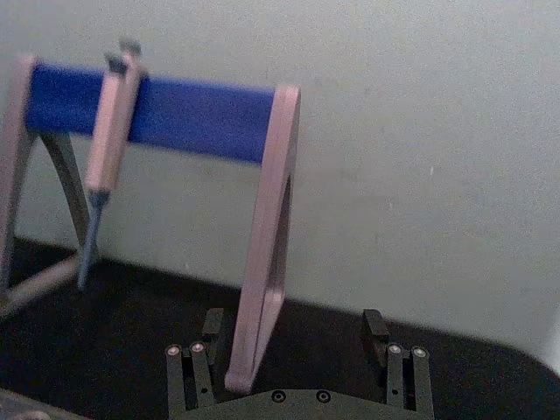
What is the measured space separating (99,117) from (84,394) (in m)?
0.243

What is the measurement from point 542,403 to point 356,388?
0.193m

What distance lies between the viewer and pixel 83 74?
34.0cm

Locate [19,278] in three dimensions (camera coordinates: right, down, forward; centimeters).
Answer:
(-34.0, 9.0, 44.9)

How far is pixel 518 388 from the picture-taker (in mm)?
367

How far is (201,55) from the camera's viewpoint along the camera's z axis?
1.368 feet

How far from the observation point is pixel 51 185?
517 millimetres

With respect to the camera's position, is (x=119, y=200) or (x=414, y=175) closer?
(x=414, y=175)

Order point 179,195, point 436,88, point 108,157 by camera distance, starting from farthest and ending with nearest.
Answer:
point 179,195 > point 436,88 > point 108,157

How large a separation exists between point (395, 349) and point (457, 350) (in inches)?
13.45

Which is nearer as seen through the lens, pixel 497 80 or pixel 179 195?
pixel 497 80

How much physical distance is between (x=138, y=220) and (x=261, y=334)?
9.92 inches

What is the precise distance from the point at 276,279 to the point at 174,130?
22.5 cm

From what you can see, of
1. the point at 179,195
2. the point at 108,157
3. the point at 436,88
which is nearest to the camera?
the point at 108,157

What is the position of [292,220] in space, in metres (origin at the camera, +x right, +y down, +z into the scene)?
(0.019, 0.014, 0.452)

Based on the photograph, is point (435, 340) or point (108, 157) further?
point (435, 340)

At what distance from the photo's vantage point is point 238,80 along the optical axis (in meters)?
0.417

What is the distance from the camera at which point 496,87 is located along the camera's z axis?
14.48 inches

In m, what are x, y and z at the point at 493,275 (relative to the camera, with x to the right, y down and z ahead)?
(0.265, 0.080, 0.420)

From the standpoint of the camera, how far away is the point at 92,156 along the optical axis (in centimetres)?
30.6

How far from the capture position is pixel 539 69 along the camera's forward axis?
1.171 ft

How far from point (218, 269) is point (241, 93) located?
0.275 m

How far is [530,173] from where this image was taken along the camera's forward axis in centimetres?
38.3
